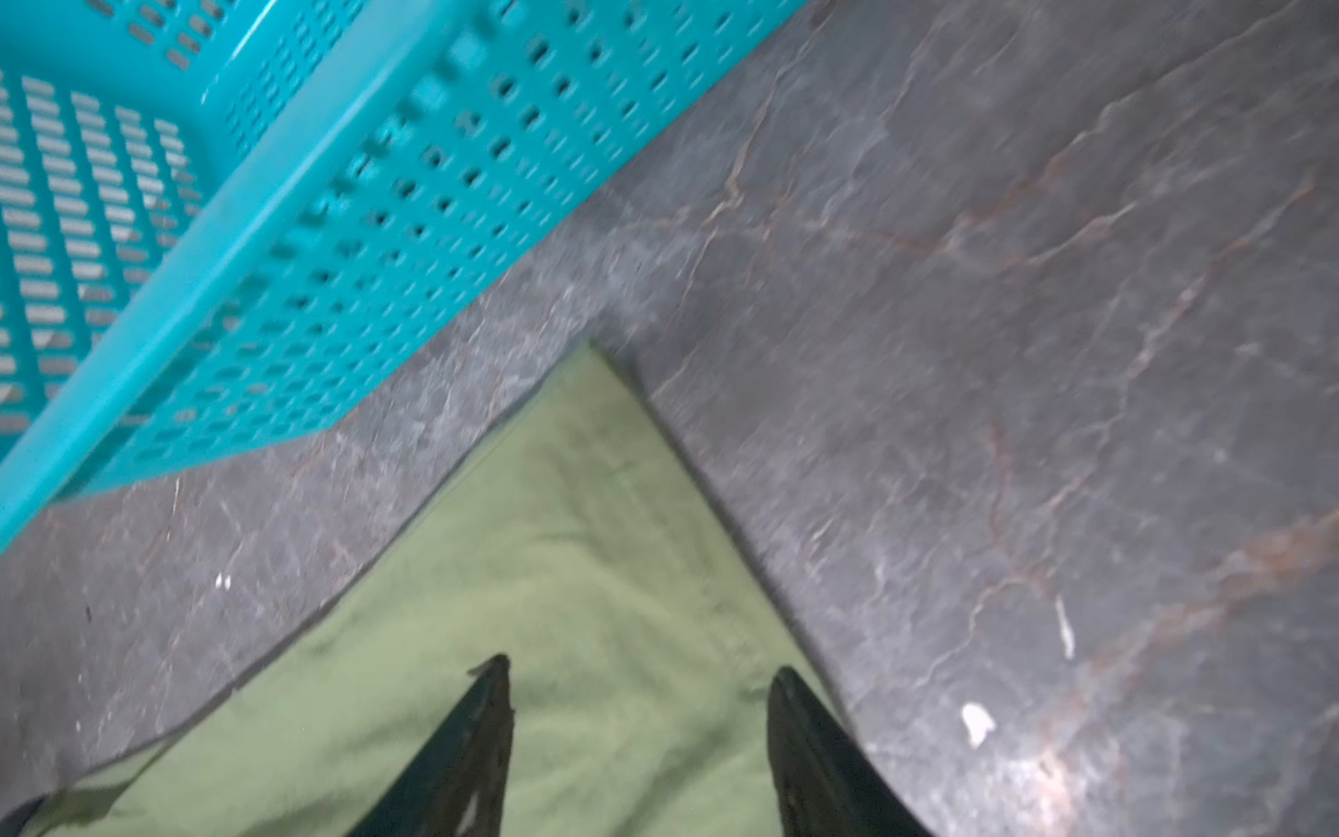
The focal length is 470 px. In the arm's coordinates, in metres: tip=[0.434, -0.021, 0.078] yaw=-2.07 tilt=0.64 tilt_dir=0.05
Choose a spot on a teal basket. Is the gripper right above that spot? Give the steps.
Teal basket: at (217, 217)
Spot straight below the gripper: (710, 594)
Gap right in the image ≈ -0.064 m
Gap up in the image ≈ 0.084 m
Image right, in the arm's axes = (cos(yaw), sin(yaw)) = (cos(-2.07), sin(-2.07)) = (-0.479, -0.878)
Image up, in the arm's axes = (-sin(yaw), cos(yaw)) = (0.878, -0.479)
Move = gap right × image right + gap up × image up = -0.064 × (-0.479, -0.878) + 0.084 × (0.878, -0.479) = (0.104, 0.016) m
New position = tip + move = (0.434, -0.021) + (0.104, 0.016) = (0.538, -0.005) m
Distance to move = √(0.104² + 0.016²) = 0.105 m
Lined up (within 0.02 m)? 0.105 ≥ 0.02, so no
